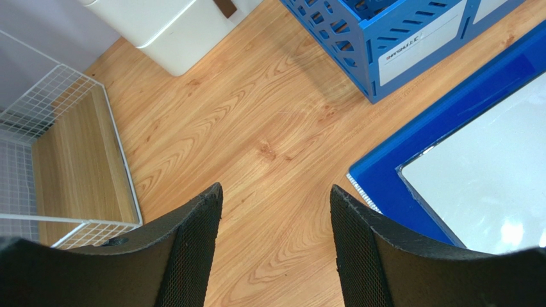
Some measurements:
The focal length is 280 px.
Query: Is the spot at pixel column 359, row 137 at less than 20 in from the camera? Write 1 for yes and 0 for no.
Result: 1
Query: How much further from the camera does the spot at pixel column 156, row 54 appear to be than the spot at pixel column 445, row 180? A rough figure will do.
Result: 6 in.
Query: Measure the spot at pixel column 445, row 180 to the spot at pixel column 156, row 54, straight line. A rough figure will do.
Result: 16 in.
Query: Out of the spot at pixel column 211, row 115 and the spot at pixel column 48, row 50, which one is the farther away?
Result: The spot at pixel column 48, row 50.
